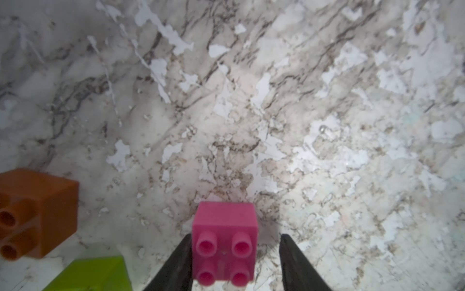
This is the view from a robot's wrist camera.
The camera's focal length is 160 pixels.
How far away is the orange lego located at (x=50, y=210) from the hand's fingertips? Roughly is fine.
4 inches
